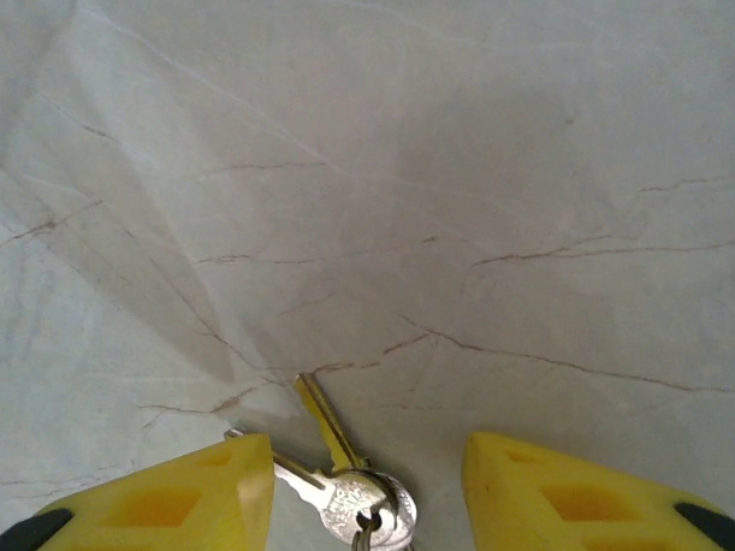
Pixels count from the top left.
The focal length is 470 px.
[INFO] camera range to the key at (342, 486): 96 mm
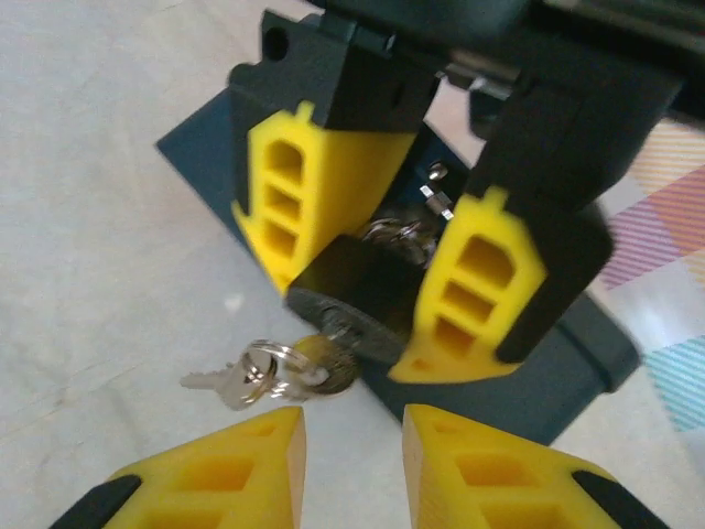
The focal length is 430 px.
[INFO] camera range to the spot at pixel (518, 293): 82 mm
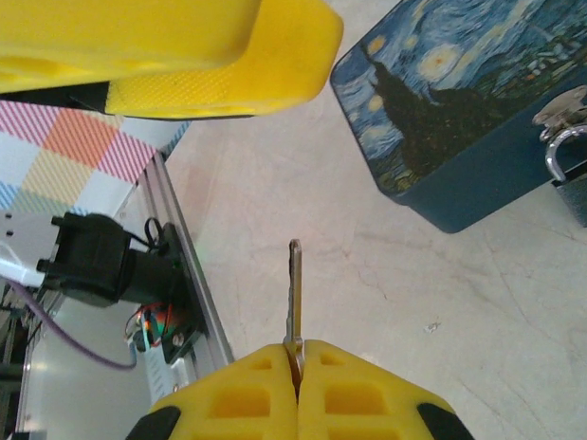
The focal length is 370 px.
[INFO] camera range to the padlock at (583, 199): 184 mm
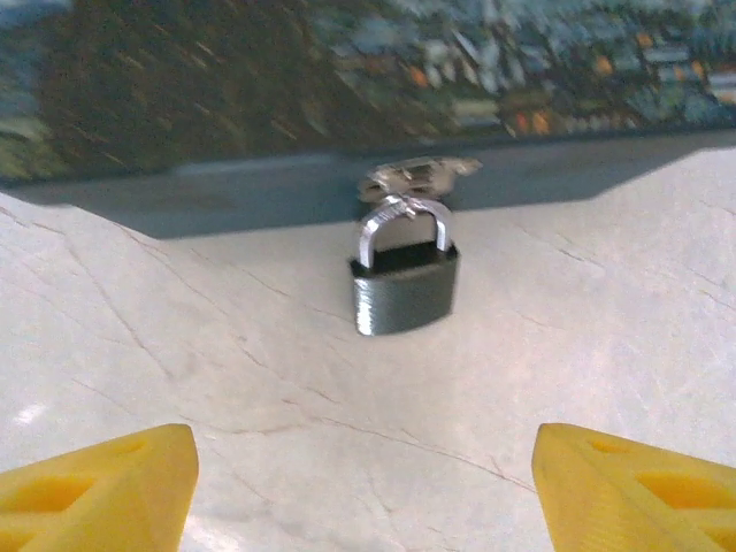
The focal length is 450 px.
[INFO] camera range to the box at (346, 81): 80 mm
